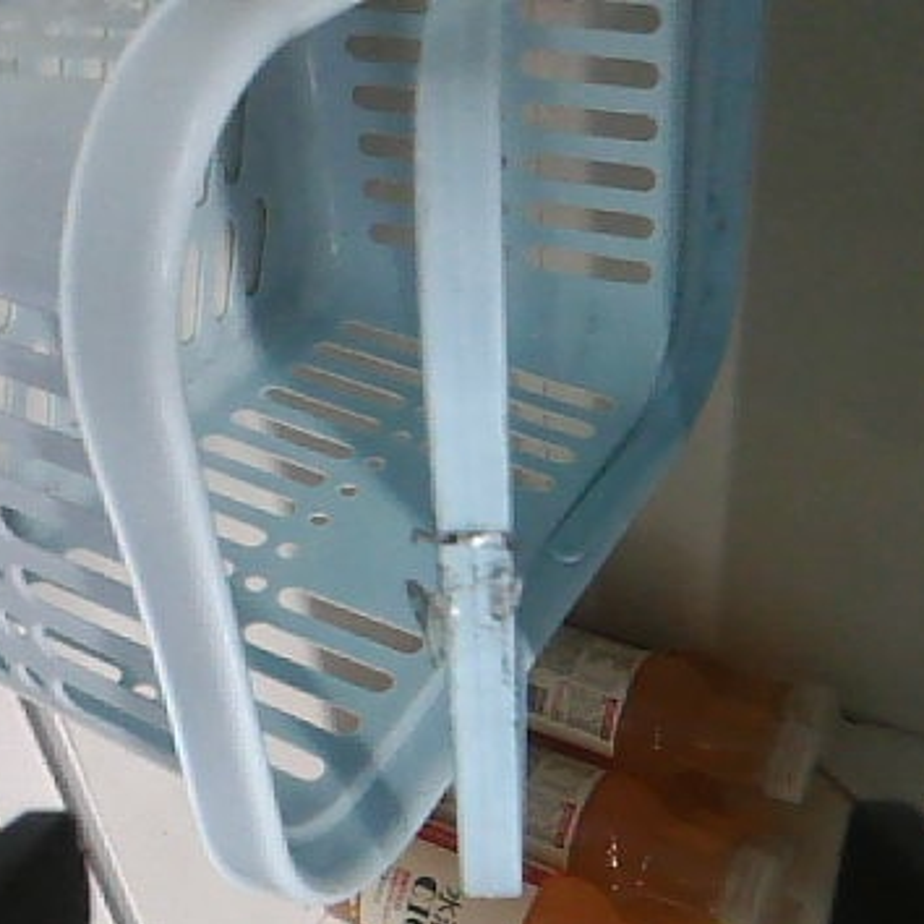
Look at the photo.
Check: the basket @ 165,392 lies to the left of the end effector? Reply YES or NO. YES
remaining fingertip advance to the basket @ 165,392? Around 10.5cm
